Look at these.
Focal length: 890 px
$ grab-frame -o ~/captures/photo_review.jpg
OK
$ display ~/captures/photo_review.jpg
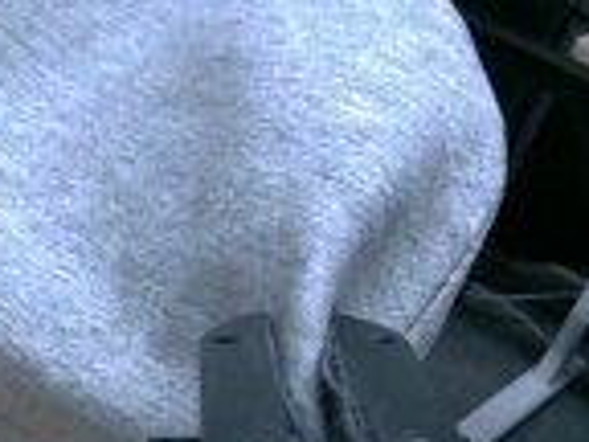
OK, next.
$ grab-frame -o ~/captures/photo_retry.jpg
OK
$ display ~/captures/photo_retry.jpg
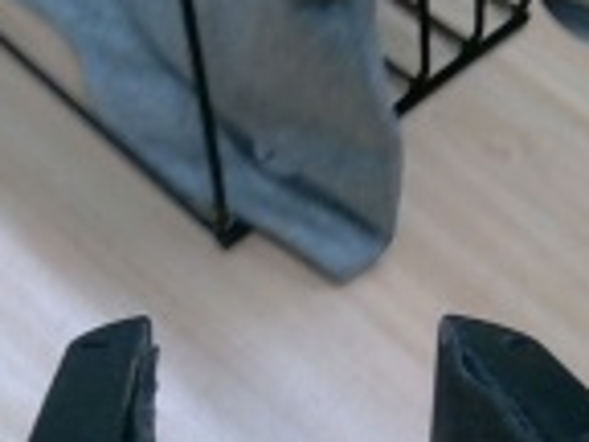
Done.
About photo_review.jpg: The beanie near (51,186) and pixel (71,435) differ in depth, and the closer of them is pixel (71,435).
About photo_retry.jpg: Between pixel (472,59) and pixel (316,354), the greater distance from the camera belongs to pixel (472,59).
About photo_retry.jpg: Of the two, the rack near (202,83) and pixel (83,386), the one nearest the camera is pixel (83,386).
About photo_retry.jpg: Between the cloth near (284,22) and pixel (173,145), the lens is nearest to the cloth near (284,22).
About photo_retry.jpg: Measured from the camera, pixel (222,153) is 10.0 inches away.
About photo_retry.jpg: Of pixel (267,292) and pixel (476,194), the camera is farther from pixel (476,194).
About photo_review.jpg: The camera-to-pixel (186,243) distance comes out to 5.8 inches.
